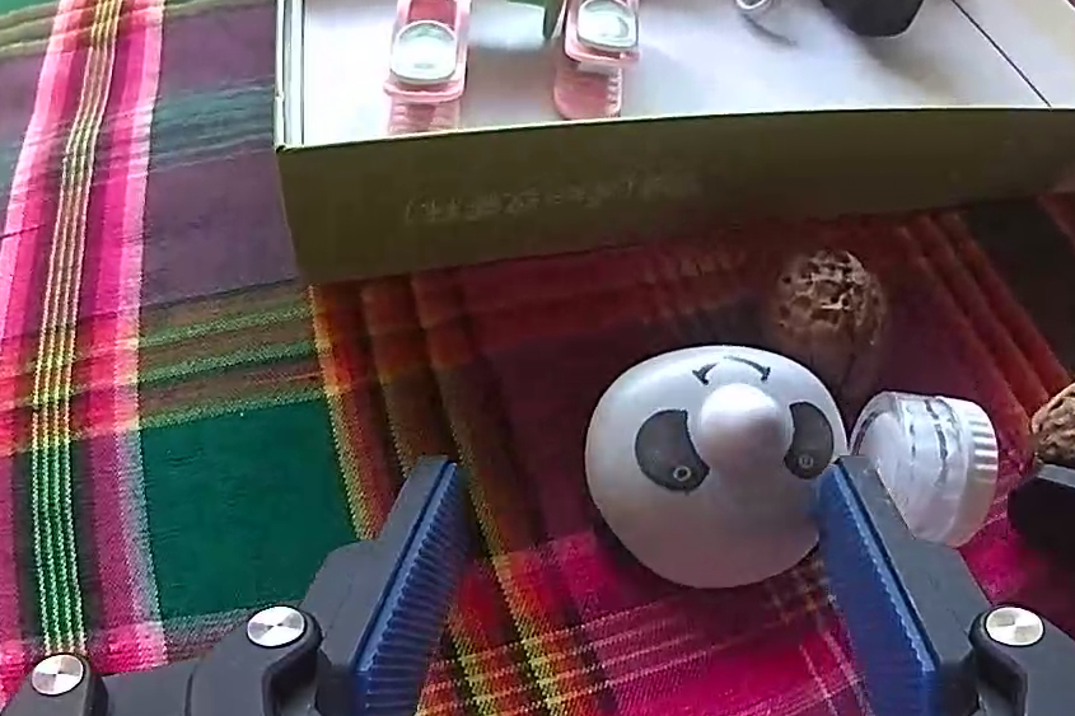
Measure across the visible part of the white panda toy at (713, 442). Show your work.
Actual span ≈ 3.9 cm
Edges: (675, 581), (740, 347)
Span in the image = √((740 − 675)² + (581 − 347)²) = 243 px
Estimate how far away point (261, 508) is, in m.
0.116
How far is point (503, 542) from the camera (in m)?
0.122
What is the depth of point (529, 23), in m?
0.211
